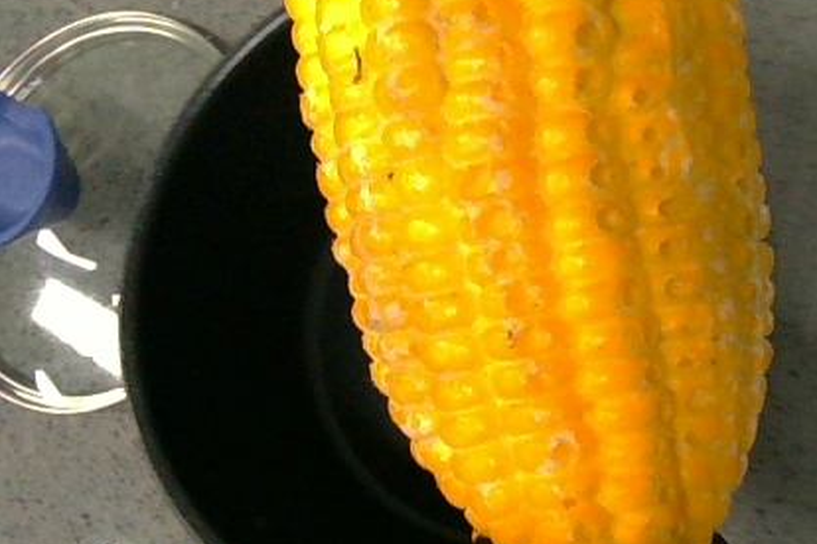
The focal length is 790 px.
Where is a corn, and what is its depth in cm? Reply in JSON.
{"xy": [518, 36], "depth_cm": 7.1}
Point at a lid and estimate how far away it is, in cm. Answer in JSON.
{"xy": [79, 111], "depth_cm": 35.0}
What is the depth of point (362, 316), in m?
0.084
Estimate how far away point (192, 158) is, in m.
0.220
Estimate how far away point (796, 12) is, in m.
0.260
